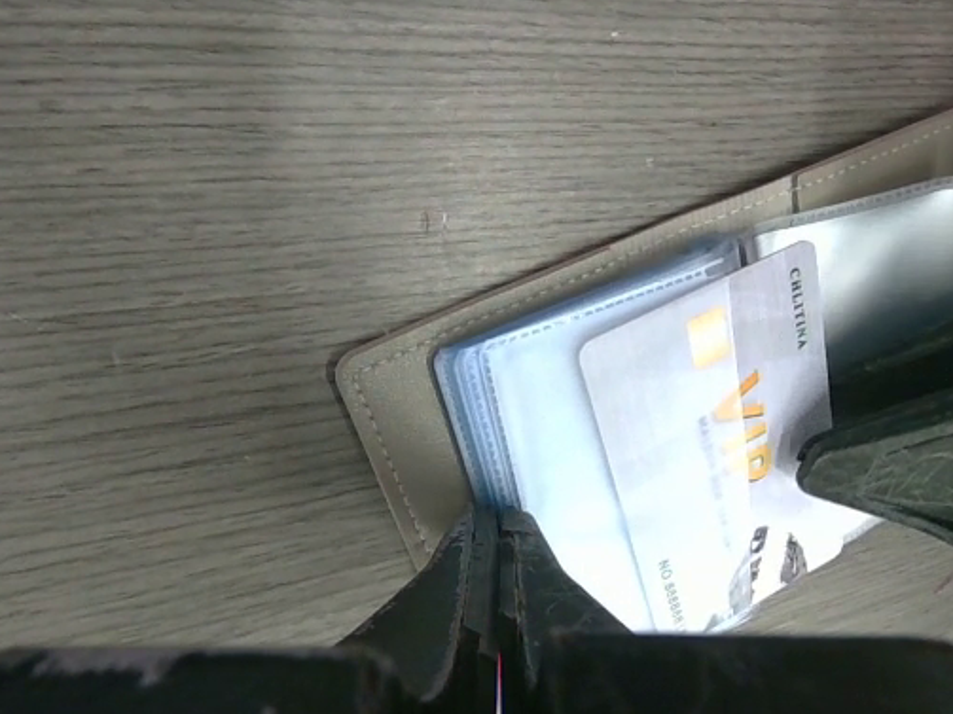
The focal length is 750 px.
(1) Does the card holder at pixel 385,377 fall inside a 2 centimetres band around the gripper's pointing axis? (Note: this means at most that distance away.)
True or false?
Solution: false
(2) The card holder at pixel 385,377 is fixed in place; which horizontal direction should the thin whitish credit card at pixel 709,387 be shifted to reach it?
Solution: left
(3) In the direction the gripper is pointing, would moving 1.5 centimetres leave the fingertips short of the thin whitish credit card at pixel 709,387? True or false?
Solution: true
